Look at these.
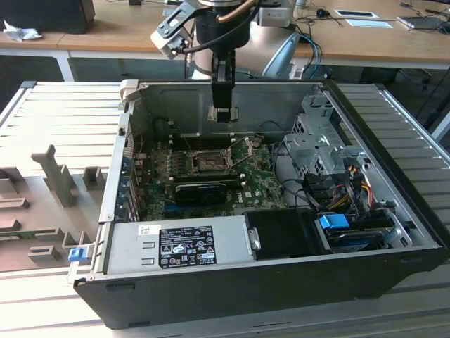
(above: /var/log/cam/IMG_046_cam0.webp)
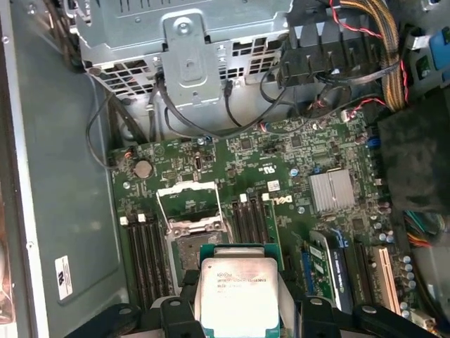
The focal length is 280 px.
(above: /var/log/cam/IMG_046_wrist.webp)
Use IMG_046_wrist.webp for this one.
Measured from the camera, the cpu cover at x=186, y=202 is 32.3 cm away.
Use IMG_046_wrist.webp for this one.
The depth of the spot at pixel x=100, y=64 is 25.7 cm.
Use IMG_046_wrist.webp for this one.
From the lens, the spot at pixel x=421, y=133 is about 23.9 cm away.
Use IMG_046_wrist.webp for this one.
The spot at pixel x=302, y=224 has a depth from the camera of 31.9 cm.
